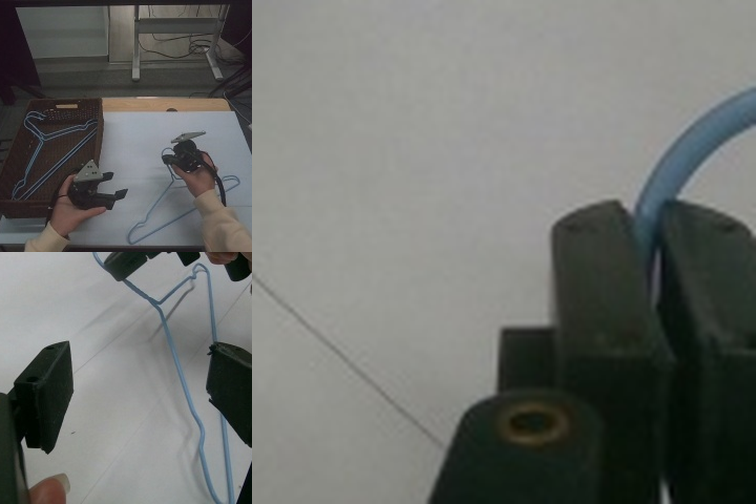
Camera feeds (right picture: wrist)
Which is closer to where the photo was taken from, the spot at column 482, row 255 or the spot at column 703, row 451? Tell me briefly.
The spot at column 703, row 451 is closest.

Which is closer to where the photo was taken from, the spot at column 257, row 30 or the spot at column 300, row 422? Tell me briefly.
The spot at column 300, row 422 is closest.

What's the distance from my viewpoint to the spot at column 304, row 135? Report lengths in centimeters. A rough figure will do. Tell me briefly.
21 cm from the camera.

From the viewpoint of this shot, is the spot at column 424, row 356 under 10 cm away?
no

